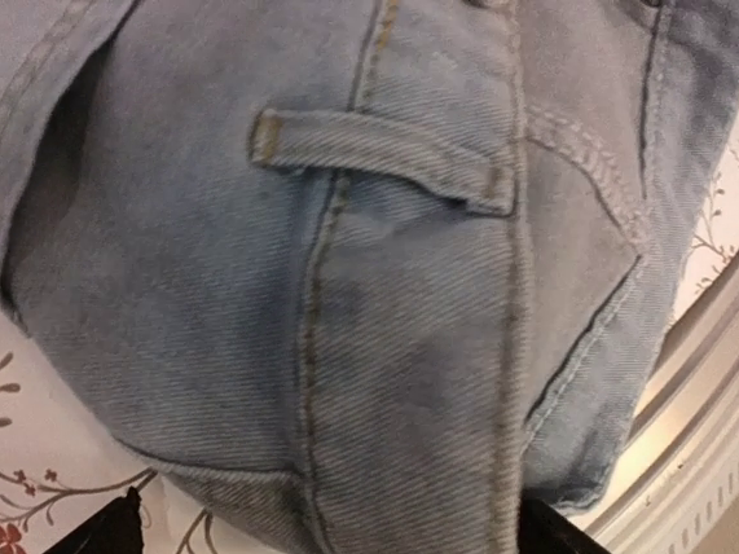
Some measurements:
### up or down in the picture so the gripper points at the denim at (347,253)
Up

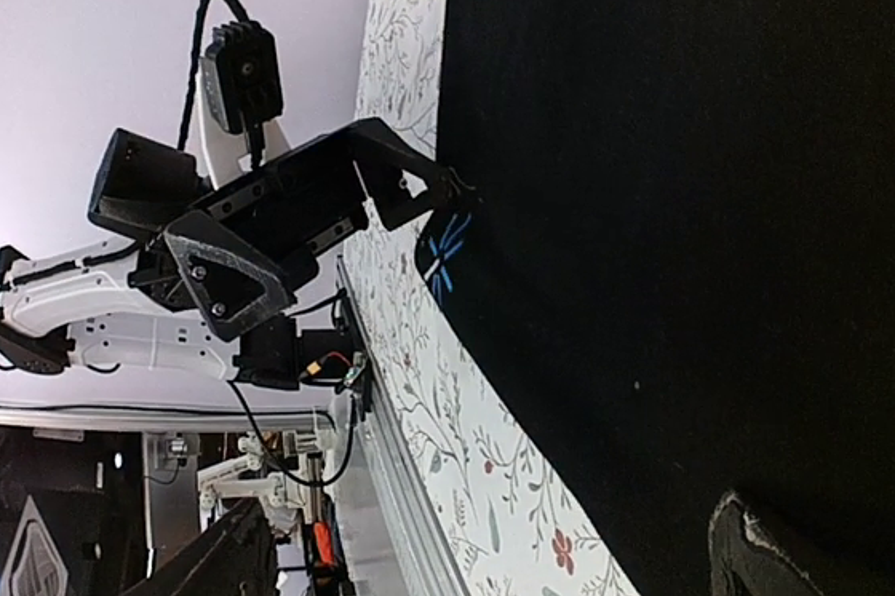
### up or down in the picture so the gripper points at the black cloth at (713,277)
Up

